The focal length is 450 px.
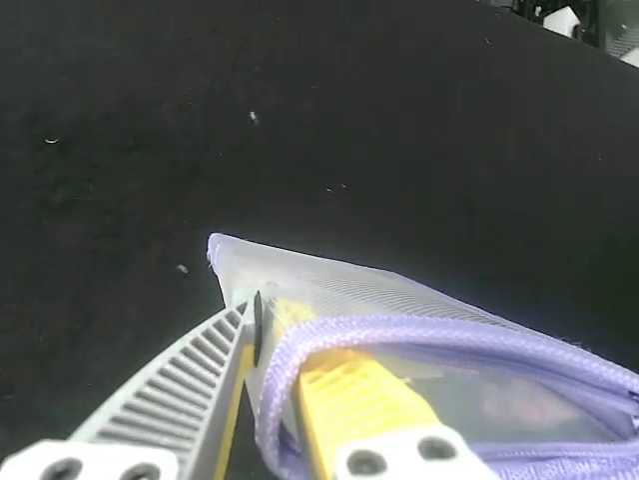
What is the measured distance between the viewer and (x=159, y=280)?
300mm

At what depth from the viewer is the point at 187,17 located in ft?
1.183

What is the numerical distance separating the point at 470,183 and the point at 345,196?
10.3cm

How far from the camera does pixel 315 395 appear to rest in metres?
0.090

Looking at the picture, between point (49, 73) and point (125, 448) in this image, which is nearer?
point (125, 448)

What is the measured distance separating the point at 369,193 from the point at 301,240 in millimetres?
66

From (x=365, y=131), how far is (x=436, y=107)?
0.067 m

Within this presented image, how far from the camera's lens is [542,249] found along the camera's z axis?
1.165ft

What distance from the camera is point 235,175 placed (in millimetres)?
331

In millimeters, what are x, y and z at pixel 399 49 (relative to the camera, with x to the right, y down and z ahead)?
(77, -156, 385)

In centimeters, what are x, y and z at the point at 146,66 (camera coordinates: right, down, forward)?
(-12.2, -12.6, 34.4)

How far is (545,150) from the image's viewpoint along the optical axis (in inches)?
14.97

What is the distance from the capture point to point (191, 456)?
7.8cm

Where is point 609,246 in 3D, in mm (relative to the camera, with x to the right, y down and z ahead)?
(242, 10, 365)

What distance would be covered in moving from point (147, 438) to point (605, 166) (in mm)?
425

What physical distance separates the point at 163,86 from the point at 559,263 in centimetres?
33.2

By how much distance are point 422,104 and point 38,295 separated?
1.023 feet

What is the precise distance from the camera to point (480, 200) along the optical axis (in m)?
0.358

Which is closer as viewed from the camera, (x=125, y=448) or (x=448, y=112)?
(x=125, y=448)

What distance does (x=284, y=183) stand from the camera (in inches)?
13.21
